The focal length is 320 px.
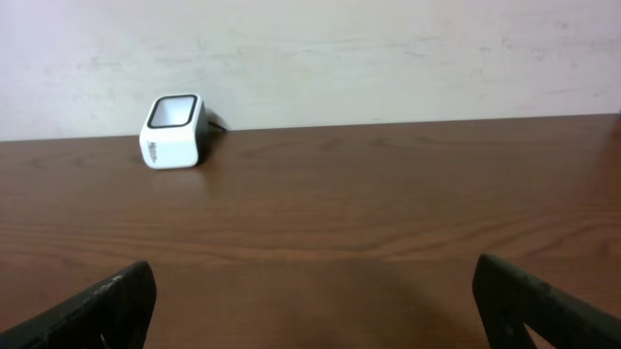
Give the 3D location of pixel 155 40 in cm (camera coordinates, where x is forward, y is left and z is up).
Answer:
(53.9, 26.2, 23.0)

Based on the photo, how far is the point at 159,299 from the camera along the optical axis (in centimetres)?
29.1

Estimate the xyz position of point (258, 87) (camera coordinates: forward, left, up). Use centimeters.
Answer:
(57.7, 9.0, 15.7)

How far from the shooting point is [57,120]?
24.58 inches

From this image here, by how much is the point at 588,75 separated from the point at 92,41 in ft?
2.85

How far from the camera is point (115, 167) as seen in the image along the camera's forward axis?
0.52 m

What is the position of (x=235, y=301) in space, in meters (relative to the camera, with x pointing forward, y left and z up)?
(0.284, 0.065, -0.116)

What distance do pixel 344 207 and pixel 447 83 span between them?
0.34m

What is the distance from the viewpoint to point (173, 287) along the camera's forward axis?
301 millimetres

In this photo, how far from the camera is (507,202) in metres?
0.38

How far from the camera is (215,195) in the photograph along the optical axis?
0.43 meters

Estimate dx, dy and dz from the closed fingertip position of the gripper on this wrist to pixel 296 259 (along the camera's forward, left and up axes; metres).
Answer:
(0.227, 0.011, -0.053)

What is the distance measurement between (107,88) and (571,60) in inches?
32.81

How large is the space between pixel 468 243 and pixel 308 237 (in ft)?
0.55

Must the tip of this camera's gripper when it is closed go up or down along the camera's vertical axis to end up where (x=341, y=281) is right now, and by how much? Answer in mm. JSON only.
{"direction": "down", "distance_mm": 67}

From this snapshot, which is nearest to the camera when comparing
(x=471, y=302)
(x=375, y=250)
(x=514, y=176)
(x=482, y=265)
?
(x=482, y=265)

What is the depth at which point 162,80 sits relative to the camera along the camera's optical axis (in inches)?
22.68

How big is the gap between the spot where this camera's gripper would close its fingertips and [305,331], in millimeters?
185

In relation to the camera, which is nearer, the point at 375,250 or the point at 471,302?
the point at 471,302

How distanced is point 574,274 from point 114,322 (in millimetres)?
360

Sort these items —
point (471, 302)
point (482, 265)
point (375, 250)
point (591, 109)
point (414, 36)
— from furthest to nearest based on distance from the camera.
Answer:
point (591, 109)
point (414, 36)
point (375, 250)
point (471, 302)
point (482, 265)

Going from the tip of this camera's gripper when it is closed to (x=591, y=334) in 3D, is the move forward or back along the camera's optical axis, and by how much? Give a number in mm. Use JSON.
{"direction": "back", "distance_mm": 37}

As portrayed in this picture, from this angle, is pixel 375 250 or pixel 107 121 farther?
pixel 107 121

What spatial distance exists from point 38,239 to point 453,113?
2.185 feet

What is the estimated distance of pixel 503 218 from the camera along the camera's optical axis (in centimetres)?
35.3

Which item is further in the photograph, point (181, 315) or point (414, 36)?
point (414, 36)

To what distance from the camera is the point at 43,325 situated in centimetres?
6.3
